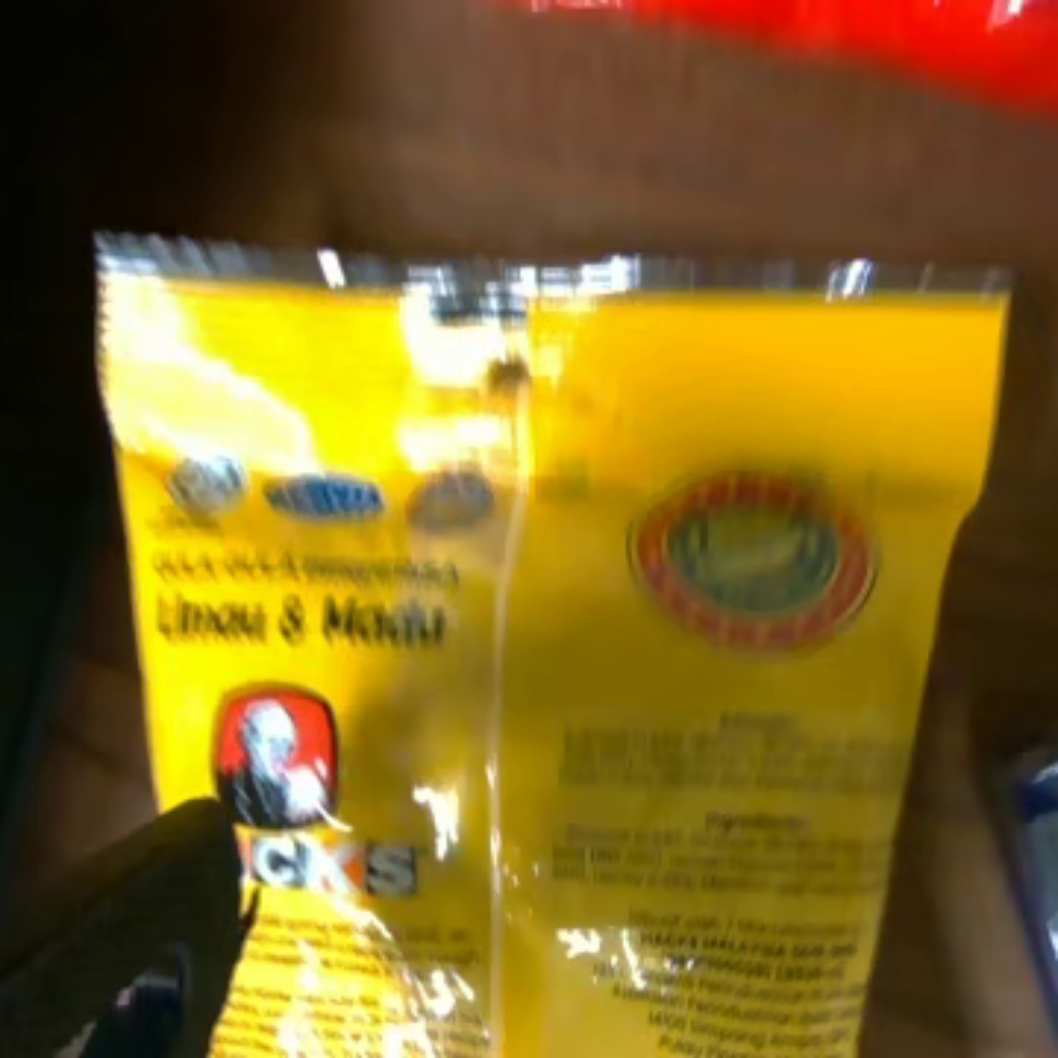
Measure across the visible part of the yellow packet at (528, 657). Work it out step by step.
Physical size: about 9.6 cm
Endpoints: (143, 645), (925, 671)
Apparent size = sqrt((925 - 143)^2 + (671 - 645)^2) = 782 px
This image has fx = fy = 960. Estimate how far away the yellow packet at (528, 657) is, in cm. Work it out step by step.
Distance = focal length * physical size / apparent size = 960 * 9.6 / 782 = 11.8 cm
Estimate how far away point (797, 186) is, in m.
0.14
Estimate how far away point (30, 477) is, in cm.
13.9
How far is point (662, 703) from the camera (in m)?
0.11
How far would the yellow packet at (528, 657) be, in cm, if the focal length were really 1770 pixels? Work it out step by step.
Distance = focal length * physical size / apparent size = 1770 * 9.6 / 782 = 21.7 cm
